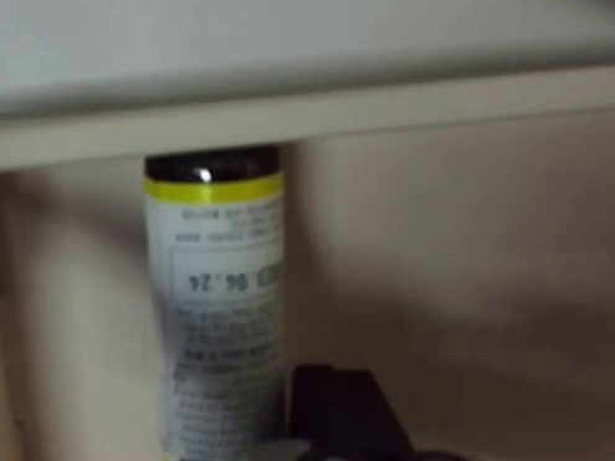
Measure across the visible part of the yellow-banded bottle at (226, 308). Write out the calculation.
Real size: about 2.2 cm
Edge pixels: (154, 308), (282, 308)
Apparent size = 282 - 154 = 128 px
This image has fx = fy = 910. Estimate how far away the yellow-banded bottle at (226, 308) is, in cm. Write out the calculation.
Depth = focal length * real size / apparent size = 910 * 2.2 / 128 = 15.6 cm
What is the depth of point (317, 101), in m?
0.15
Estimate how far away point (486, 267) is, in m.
0.18
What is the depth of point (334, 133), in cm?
15.4
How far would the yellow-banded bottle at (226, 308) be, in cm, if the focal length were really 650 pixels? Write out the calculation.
Depth = focal length * real size / apparent size = 650 * 2.2 / 128 = 11.2 cm
